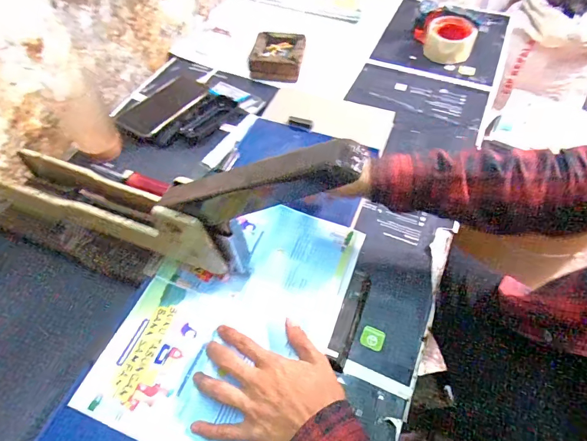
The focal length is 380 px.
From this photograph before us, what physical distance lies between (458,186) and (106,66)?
0.606 metres

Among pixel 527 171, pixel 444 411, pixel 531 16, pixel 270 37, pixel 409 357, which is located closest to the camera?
pixel 527 171

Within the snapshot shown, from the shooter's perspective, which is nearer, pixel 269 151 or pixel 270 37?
pixel 269 151

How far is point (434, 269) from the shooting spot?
0.493m

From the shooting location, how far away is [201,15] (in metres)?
0.825

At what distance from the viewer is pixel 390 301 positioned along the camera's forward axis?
0.465 m

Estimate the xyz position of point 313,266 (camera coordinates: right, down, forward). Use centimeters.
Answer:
(2.5, 5.8, 47.0)

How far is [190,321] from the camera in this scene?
42.8cm

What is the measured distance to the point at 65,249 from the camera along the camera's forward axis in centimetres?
49.5

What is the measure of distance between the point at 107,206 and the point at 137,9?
1.313 feet

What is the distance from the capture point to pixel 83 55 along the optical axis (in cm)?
59.3

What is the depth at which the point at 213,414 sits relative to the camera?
371 millimetres

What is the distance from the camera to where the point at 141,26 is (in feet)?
2.245

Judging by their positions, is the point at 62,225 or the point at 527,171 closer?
the point at 527,171

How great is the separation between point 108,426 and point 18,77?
47.6 cm

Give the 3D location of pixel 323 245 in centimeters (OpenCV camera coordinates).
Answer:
(3.9, 3.2, 48.5)

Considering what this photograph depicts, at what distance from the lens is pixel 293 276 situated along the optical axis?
1.518ft

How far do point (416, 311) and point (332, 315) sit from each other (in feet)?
0.359

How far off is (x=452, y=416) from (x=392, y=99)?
522 mm

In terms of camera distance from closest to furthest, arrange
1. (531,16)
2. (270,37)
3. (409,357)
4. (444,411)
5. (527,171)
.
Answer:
(527,171) < (409,357) < (444,411) < (270,37) < (531,16)

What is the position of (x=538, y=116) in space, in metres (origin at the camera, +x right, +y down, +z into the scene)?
(0.935, -0.396, 1.432)

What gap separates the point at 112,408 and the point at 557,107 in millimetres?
1682

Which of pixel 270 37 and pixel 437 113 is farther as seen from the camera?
pixel 270 37
